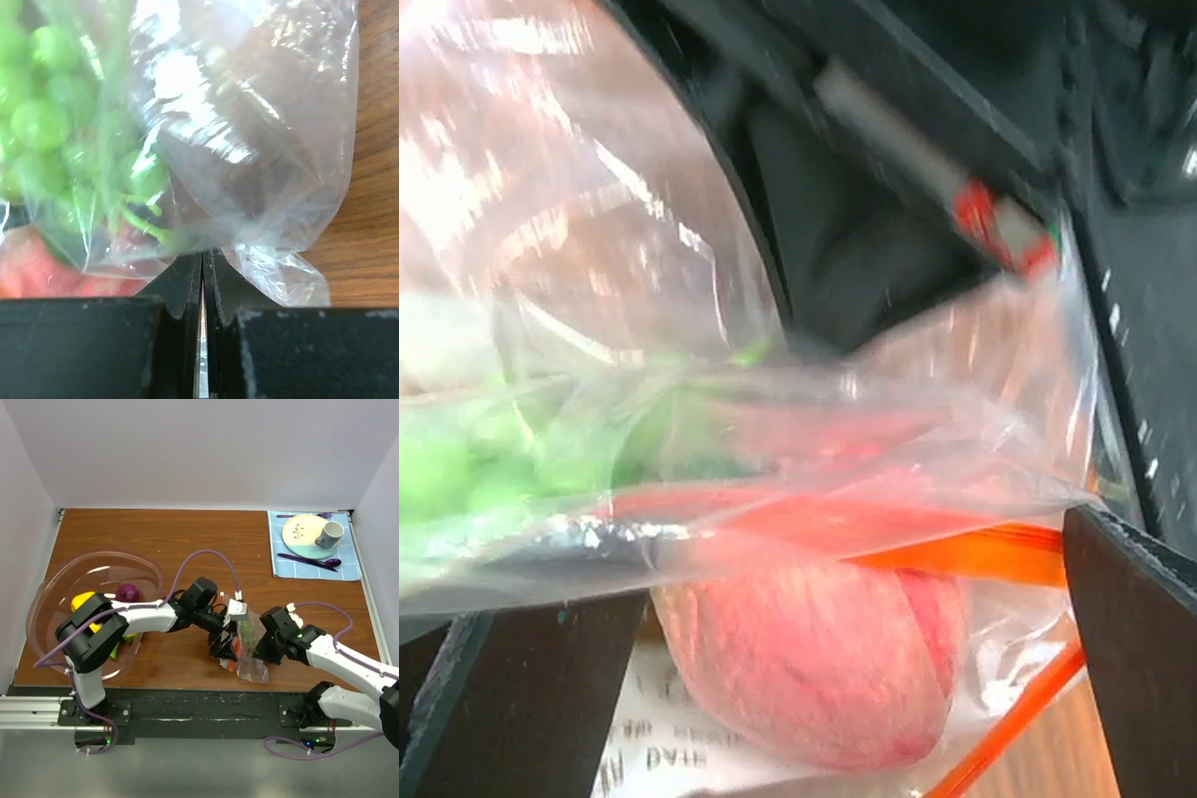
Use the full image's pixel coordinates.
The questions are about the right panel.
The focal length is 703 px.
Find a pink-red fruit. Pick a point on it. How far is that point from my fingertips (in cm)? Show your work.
Where the fingertips would meet: pixel (859, 517), depth ≈ 14.8 cm
Pink-red fruit: pixel (807, 657), depth ≈ 15.1 cm
Ahead = object depth - fingertip depth = 15.1 - 14.8 = 0.3 cm
Right of the fingertips ≈ -1.1 cm
Down from the fingertips ≈ 3.1 cm
Straight-line distance = sqrt(ahead^2 + right^2 + down^2) = sqrt(0.3^2 + (-1.1)^2 + 3.1^2) = 3.3 cm
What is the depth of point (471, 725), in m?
0.082
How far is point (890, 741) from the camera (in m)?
0.153
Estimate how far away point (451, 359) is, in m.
0.184
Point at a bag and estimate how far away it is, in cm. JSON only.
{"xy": [670, 324], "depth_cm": 20.7}
